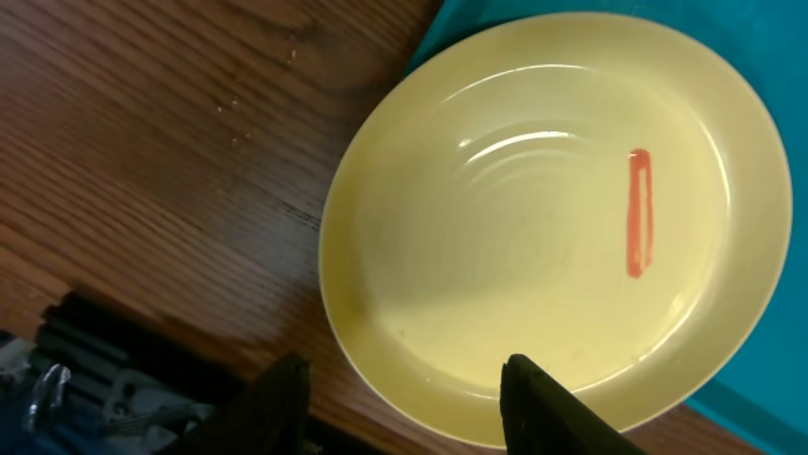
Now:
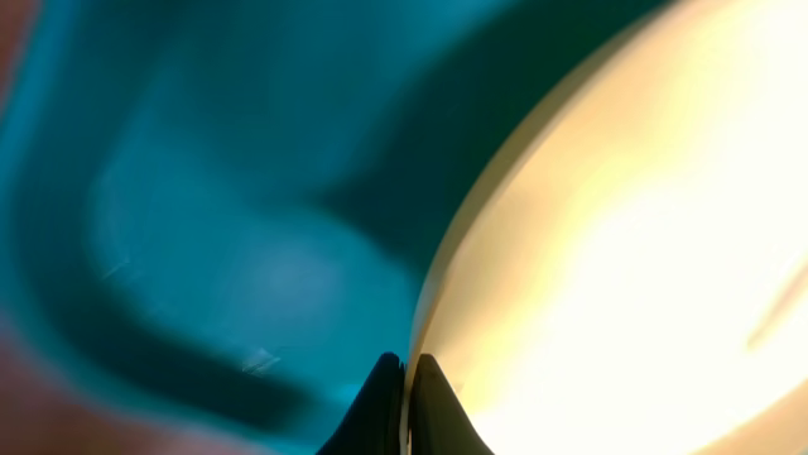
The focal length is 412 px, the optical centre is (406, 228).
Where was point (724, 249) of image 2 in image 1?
out of view
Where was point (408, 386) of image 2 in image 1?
on the gripper
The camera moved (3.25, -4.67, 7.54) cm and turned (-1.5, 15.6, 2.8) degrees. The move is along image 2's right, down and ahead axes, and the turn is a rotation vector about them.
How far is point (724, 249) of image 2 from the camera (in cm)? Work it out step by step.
In image 1: out of view, so can't triangulate
Depth ≈ 11.6 cm
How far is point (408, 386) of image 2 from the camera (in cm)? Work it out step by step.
In image 1: it moves with the camera, so can't triangulate
Depth ≈ 8.9 cm
